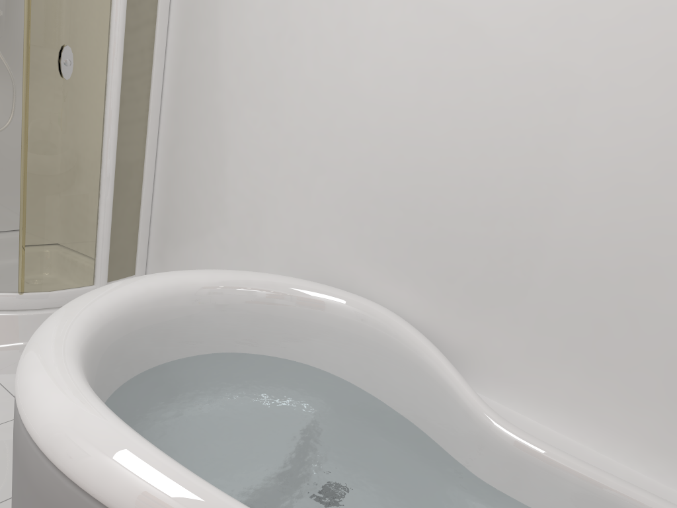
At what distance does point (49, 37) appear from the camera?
6.13ft

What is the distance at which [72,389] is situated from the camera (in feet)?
3.34

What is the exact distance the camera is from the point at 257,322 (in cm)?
170

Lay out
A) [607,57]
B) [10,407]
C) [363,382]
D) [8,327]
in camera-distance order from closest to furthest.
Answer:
[607,57] → [363,382] → [10,407] → [8,327]

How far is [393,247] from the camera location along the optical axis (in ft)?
5.66

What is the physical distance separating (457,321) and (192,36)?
139 centimetres

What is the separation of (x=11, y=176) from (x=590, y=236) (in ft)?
8.39

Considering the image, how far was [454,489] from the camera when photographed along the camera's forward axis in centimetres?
130

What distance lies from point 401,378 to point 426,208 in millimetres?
473

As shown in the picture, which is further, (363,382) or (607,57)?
(363,382)

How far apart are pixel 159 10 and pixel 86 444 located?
1706 mm

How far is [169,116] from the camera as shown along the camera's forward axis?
7.42ft

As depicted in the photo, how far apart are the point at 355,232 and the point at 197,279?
50 centimetres

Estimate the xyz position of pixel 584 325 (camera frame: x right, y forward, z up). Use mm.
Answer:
(599, 1427, -173)

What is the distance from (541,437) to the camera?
1.46m

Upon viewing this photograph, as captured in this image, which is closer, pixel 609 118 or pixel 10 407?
pixel 609 118

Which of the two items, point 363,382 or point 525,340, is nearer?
point 525,340

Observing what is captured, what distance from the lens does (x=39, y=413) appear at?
986mm

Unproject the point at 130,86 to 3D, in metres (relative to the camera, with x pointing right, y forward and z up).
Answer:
(-0.75, 2.12, 0.61)

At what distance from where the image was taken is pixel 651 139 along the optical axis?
1288mm

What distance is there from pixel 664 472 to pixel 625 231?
1.86 feet

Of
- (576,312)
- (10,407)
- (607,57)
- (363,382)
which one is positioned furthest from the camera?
(10,407)

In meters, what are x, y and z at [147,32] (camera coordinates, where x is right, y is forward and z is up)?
(-0.69, 2.12, 0.80)
